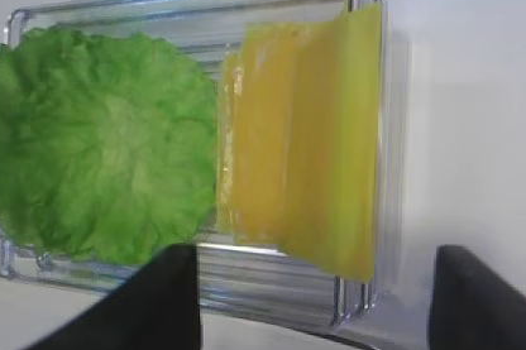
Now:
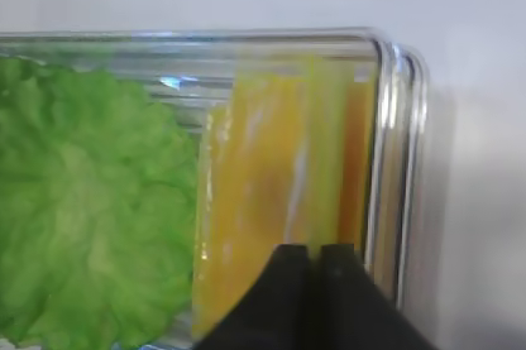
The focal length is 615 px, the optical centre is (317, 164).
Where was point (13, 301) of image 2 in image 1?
[69, 222]
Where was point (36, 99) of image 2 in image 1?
[85, 61]
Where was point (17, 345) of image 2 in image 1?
[72, 258]
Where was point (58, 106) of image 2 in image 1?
[102, 67]
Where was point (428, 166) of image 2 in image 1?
[390, 92]
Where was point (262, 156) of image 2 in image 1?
[268, 83]
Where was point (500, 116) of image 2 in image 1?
[444, 48]
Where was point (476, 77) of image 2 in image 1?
[425, 21]
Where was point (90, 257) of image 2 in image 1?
[132, 182]
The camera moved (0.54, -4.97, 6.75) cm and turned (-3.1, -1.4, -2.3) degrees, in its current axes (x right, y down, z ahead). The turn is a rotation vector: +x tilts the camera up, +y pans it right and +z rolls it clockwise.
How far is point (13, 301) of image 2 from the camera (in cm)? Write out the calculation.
Match in image 1: (69, 222)
Lens distortion: small
Without the rotation = (69, 222) rotated by (3.1, 1.4, 2.3) degrees = (86, 179)
Parallax in y = 179 - 301 = -122 px
Pixels from centre = 179 - 164 = 15 px
Depth = (focal length · move down - pixels from centre · move ahead) / parallax = (615 · (-4.97) - 15 · 6.75) / (-122) = (-3056.55 - 101.25) / (-122) = -3157.8 / (-122) = 25.9 cm
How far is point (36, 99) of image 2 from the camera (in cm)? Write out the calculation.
Match in image 1: (85, 61)
Lens distortion: small
Without the rotation = (85, 61) rotated by (3.1, 1.4, 2.3) degrees = (105, 19)
Parallax in y = 19 - 99 = -80 px
Pixels from centre = 19 - 164 = -145 px
Depth = (focal length · move down - pixels from centre · move ahead) / parallax = (615 · (-4.97) - (-145) · 6.75) / (-80) = (-3056.55 - (-978.75)) / (-80) = -2077.8 / (-80) = 26.0 cm
